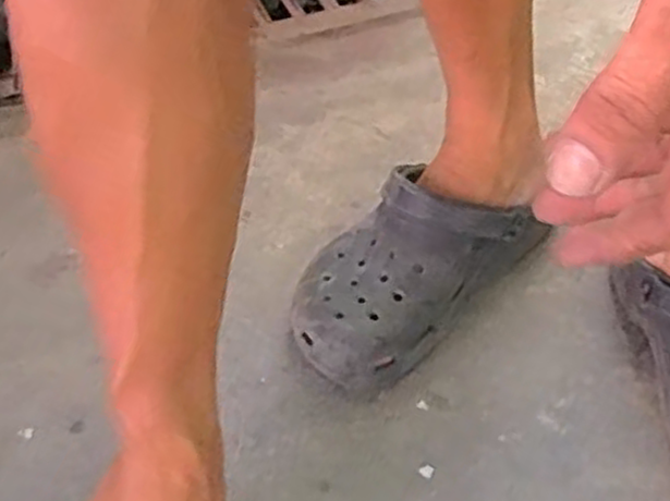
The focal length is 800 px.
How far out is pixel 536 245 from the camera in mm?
639

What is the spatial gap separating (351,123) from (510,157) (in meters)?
0.26

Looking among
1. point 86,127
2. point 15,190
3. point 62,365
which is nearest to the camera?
point 86,127

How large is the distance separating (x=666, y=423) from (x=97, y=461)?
0.36 metres

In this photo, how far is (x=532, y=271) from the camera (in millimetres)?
622

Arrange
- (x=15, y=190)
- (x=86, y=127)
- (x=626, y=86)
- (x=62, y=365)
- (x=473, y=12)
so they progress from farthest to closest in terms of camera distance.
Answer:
(x=15, y=190) > (x=62, y=365) > (x=473, y=12) > (x=86, y=127) > (x=626, y=86)

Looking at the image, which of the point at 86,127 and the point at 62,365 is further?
the point at 62,365

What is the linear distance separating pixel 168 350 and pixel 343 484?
21.7 cm

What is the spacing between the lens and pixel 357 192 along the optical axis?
718 mm

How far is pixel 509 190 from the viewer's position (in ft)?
1.90

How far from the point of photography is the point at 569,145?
10.17 inches

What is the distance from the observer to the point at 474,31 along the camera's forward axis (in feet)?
1.66

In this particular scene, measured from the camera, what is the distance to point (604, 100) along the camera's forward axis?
9.72 inches

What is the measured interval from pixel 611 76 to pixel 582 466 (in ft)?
1.04

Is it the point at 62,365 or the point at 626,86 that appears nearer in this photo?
the point at 626,86

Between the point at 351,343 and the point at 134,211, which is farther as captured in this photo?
the point at 351,343

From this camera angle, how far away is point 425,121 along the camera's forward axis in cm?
78.9

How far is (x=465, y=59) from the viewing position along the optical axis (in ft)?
1.71

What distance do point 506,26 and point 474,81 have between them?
0.142ft

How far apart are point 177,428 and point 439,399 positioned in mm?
251

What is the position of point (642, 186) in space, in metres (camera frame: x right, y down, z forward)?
(0.109, -0.023, 0.286)

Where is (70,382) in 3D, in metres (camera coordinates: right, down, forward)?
(-0.190, 0.095, 0.568)

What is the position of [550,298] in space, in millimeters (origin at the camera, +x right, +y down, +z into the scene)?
(161, 36, 600)
